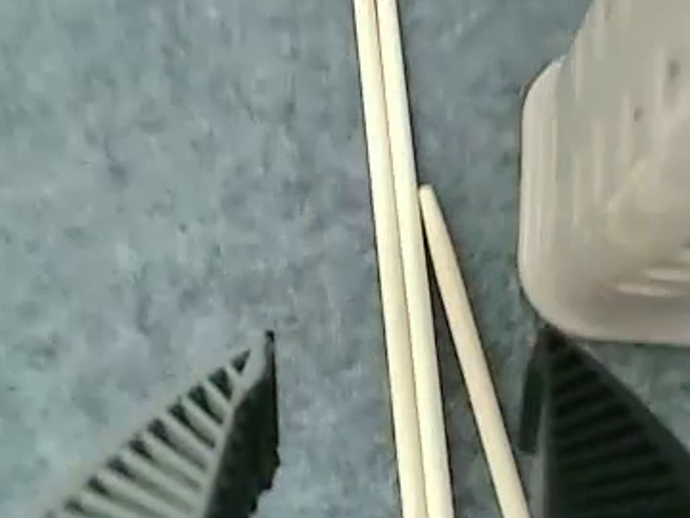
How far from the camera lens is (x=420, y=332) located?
0.191 metres

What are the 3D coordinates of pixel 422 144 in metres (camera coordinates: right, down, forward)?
(0.018, -0.027, 0.203)

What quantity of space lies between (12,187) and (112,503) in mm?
138

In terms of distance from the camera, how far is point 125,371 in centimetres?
20.3

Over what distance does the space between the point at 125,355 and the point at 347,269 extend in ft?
0.181

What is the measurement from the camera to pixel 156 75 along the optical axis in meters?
0.210

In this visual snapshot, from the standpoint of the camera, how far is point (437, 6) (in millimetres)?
208

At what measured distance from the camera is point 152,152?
0.681 feet

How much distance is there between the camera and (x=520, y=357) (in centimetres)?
19.8

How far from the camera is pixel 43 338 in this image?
206 millimetres

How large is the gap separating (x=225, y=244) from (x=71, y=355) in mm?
44

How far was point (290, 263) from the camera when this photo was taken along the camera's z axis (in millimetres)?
202

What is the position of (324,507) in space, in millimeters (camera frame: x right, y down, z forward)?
(-4, 55, 197)

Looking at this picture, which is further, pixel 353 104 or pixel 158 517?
pixel 353 104

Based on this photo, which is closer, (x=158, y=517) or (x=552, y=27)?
(x=158, y=517)

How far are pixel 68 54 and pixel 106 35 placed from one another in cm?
1.1

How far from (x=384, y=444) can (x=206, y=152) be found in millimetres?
79

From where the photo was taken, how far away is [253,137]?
0.206m

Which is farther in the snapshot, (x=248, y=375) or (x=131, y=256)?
(x=131, y=256)

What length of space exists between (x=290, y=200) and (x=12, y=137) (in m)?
0.071

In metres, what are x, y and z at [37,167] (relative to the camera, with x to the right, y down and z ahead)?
(-0.074, -0.022, 0.211)
